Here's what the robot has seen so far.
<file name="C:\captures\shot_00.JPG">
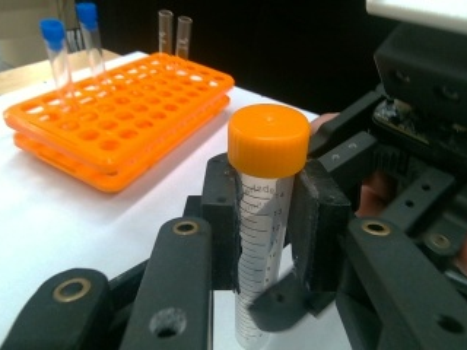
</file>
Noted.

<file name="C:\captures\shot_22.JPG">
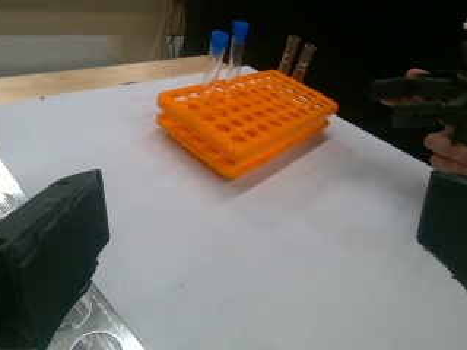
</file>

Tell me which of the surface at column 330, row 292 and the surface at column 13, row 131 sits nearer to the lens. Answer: The surface at column 330, row 292
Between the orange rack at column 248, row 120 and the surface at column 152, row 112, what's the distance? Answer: Approx. 12.8 centimeters
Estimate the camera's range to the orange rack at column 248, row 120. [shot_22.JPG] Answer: Approx. 36.1 centimeters
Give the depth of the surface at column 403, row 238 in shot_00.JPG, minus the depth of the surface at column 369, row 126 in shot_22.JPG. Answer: -100.1 centimeters
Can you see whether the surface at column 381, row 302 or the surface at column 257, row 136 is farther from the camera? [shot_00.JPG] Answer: The surface at column 257, row 136
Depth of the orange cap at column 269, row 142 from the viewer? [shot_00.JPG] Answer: Approx. 8.2 centimeters
